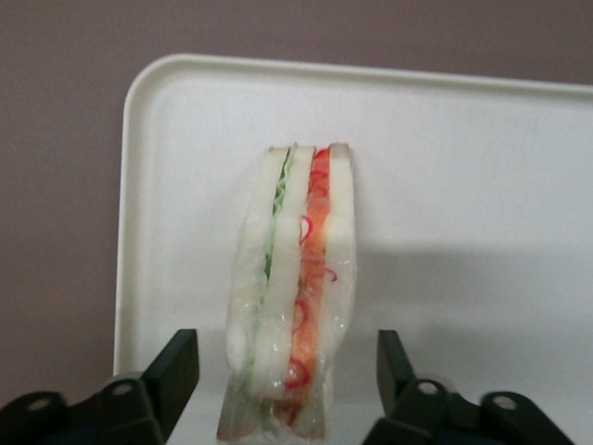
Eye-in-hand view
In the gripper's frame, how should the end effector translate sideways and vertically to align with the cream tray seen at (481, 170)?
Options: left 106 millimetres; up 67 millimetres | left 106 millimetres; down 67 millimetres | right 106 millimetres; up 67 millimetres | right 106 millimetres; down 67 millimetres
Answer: right 106 millimetres; up 67 millimetres
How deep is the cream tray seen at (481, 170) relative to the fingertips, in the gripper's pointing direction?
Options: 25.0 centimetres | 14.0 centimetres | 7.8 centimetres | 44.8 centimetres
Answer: 7.8 centimetres
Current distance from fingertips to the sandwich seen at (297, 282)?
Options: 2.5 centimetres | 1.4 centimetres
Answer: 2.5 centimetres
